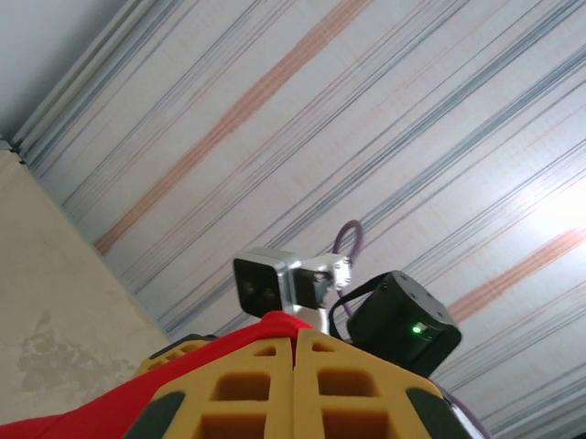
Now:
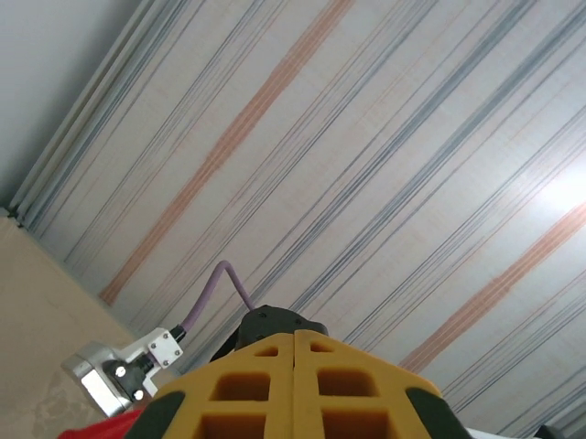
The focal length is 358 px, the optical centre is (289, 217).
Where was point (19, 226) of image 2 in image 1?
[21, 162]
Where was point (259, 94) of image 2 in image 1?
[284, 61]
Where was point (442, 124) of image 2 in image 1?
[464, 119]
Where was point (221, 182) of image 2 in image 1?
[232, 146]
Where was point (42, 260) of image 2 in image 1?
[41, 199]
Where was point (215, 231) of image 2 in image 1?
[220, 195]
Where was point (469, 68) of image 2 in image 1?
[501, 65]
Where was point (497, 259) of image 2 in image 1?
[496, 261]
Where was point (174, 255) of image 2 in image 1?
[175, 213]
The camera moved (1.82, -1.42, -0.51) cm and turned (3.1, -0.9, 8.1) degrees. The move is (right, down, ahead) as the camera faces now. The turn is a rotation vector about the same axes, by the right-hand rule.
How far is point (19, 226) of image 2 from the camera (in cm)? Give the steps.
Same point in image 1: (21, 162)
Lens distortion: small
Without the rotation = (21, 162) rotated by (-3.1, 0.9, -8.1) degrees = (27, 219)
Parallax in x = 27 − 19 = 8 px, too small to triangulate
Estimated depth ≈ 70.3 cm
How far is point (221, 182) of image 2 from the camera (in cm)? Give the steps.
Same point in image 1: (232, 146)
Lens distortion: small
Without the rotation = (232, 146) rotated by (-3.1, 0.9, -8.1) degrees = (230, 174)
Parallax in x = 230 − 221 = 9 px, too small to triangulate
Estimated depth ≈ 67.0 cm
